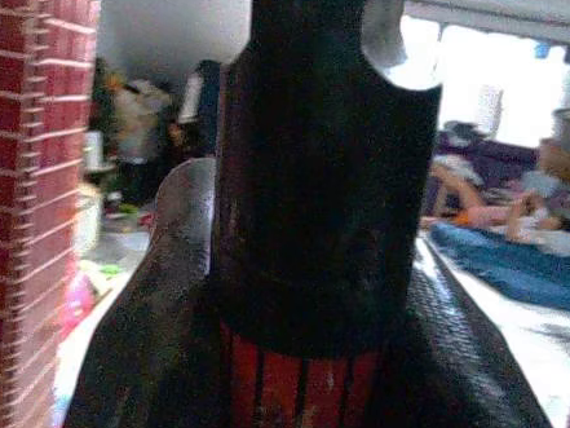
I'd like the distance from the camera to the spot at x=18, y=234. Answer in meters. 0.630
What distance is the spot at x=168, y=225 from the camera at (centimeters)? 7.4
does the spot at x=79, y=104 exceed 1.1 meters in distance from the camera no
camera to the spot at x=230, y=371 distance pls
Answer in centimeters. 6.4
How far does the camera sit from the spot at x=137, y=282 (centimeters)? 6.5
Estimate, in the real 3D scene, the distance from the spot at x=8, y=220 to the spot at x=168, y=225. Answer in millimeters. 641
